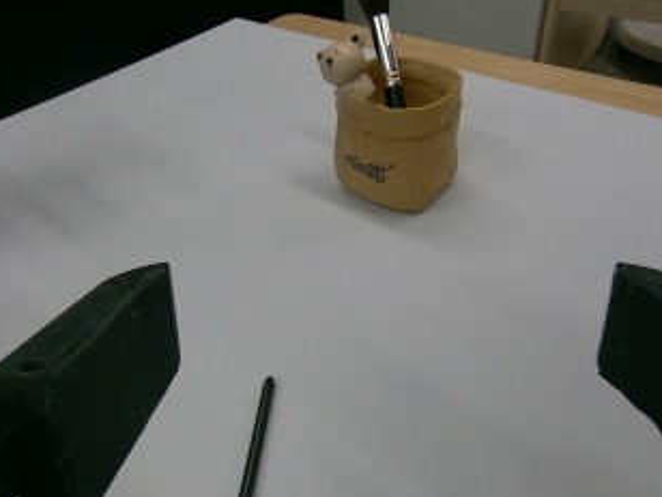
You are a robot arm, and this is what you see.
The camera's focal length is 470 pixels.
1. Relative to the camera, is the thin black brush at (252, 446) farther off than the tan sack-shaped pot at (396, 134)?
No.
